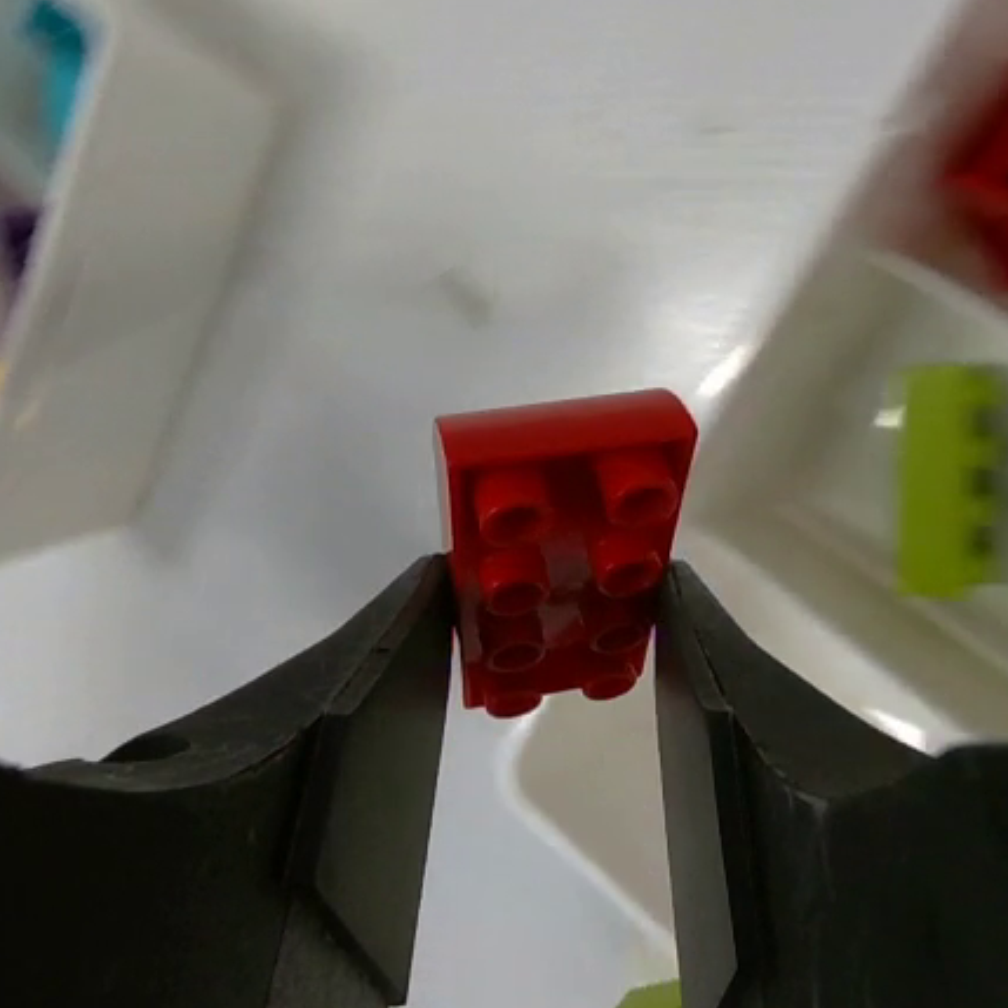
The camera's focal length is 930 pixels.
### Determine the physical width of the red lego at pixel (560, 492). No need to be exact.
3 cm

